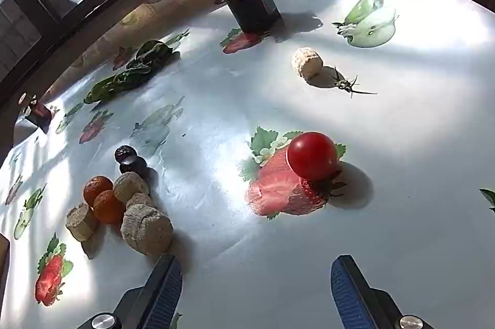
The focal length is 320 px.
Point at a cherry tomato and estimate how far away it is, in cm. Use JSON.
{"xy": [312, 156], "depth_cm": 18.0}
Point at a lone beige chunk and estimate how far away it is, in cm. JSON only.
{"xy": [307, 62], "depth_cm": 25.0}
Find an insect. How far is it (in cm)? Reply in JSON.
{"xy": [345, 84], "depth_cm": 23.8}
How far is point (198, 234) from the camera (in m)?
0.21
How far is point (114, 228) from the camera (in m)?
0.26
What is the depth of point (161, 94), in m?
0.39
